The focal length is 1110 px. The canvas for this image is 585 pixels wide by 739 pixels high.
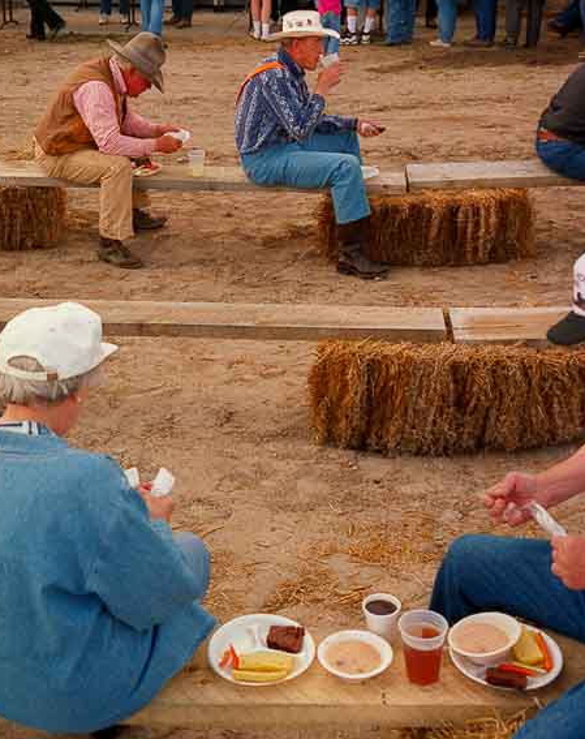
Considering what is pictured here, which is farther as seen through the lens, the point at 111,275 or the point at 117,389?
the point at 111,275

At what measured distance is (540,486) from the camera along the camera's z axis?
2951mm

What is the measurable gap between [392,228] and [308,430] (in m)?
2.04

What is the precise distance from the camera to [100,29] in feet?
48.8

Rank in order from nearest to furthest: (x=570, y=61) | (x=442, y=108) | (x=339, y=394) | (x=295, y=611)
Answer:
(x=295, y=611) < (x=339, y=394) < (x=442, y=108) < (x=570, y=61)

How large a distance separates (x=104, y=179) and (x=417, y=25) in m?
10.0

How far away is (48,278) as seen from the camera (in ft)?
21.4

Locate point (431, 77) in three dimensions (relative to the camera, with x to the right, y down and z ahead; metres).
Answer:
(1.48, -3.11, 11.71)

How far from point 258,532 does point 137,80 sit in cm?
322

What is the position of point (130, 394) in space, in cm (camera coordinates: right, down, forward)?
(-76, 11, 523)

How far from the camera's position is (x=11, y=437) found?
2377 mm

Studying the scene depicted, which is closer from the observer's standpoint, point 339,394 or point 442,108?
point 339,394

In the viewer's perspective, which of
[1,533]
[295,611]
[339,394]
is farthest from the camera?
[339,394]

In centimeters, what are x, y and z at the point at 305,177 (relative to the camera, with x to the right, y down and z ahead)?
(7, -109, 628)

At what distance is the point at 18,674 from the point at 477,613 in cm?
121

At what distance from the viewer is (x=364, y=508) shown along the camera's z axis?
436 centimetres

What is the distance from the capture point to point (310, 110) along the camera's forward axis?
632cm

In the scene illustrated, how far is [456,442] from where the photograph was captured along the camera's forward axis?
477cm

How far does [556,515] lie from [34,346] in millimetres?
2540

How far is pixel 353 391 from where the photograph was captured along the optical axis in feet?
15.2

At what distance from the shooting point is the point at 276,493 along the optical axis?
4.45 meters

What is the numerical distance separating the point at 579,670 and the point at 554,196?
19.6 feet

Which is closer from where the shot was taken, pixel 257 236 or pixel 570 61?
pixel 257 236
